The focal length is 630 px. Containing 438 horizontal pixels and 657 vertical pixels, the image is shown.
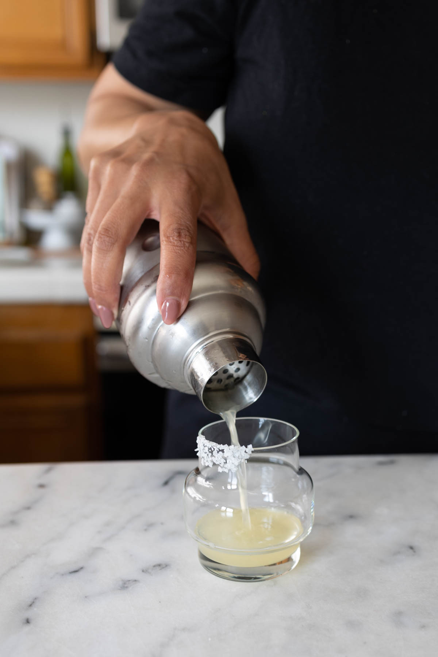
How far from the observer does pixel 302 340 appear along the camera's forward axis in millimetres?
792

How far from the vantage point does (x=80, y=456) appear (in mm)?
1952

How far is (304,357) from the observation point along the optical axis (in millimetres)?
793

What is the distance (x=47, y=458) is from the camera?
6.37ft

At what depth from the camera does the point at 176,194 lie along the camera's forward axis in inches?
22.2

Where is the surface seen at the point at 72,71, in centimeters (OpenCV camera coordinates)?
(-50, -88, 216)

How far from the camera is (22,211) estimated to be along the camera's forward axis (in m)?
2.39

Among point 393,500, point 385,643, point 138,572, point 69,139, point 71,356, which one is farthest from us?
point 69,139

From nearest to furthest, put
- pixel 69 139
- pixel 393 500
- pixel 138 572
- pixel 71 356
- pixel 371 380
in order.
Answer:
pixel 138 572
pixel 393 500
pixel 371 380
pixel 71 356
pixel 69 139

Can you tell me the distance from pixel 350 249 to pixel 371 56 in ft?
0.72

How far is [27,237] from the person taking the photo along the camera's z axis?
7.98 ft

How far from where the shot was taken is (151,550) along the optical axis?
508 millimetres

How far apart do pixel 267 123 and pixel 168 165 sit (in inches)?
9.0

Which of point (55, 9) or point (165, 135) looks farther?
point (55, 9)

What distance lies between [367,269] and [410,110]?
186 millimetres

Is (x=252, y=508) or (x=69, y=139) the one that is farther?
(x=69, y=139)

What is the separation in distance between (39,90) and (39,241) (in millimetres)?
584

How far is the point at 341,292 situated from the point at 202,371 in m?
0.36

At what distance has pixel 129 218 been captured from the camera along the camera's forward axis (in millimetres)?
538

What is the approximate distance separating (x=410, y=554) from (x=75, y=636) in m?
0.26

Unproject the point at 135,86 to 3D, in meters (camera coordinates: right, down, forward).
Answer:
(-0.11, -0.32, 0.83)

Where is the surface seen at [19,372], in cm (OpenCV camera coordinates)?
(-60, 13, 189)

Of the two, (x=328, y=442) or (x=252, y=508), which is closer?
(x=252, y=508)
